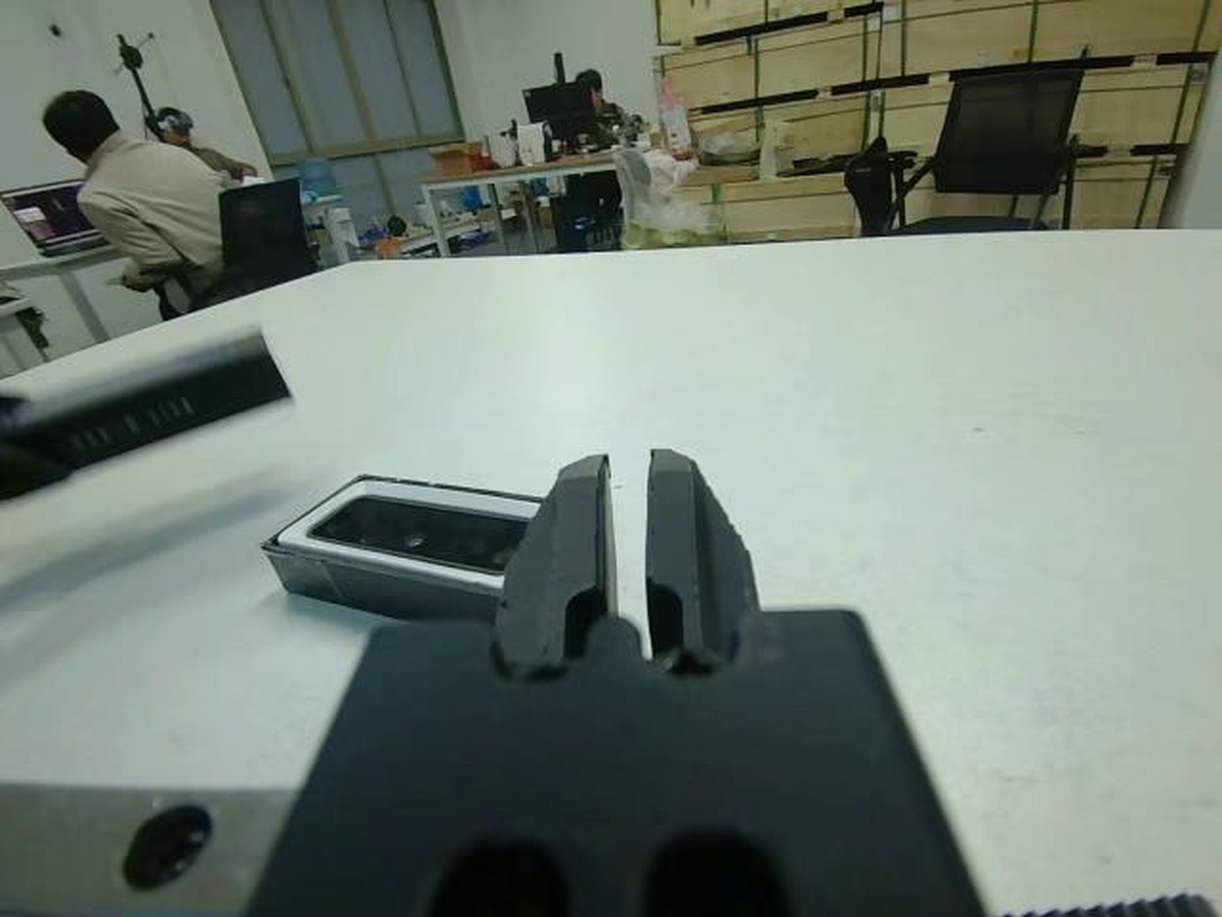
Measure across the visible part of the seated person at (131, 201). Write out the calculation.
Actual size ≈ 38.1 cm
Endpoints: (93, 223), (202, 161)
Apparent size = √((202 − 93)² + (223 − 161)²) = 125 px
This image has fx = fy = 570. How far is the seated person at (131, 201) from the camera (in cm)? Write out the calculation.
Distance = focal length × actual size / apparent size = 570 × 38.1 / 125 = 173.7 cm
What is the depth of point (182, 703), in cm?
16.4
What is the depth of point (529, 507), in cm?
19.3
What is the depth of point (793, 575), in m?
0.18
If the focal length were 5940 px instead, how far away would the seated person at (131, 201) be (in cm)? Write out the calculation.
Distance = focal length × actual size / apparent size = 5940 × 38.1 / 125 = 1810.5 cm
